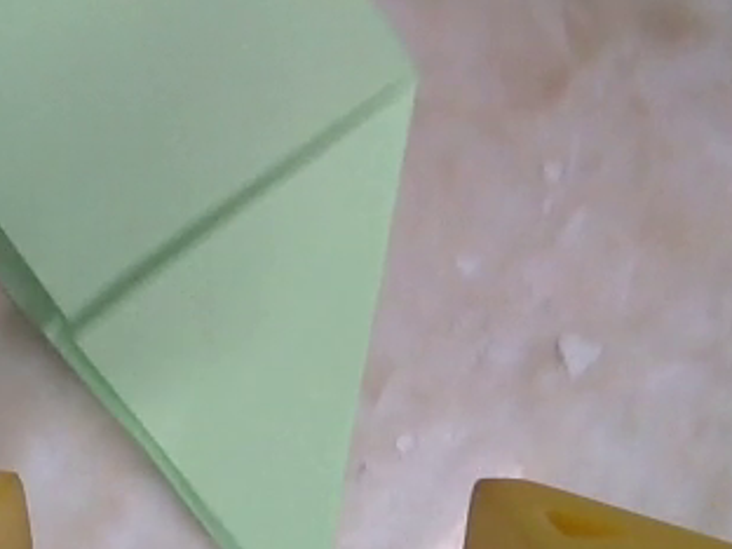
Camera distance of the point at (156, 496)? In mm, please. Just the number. 220
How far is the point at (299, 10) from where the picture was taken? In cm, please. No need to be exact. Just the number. 20
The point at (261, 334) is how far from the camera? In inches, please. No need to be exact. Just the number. 8
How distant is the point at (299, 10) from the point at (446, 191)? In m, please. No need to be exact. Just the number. 0.09
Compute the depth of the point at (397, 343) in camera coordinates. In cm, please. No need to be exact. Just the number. 26
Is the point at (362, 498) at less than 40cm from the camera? yes
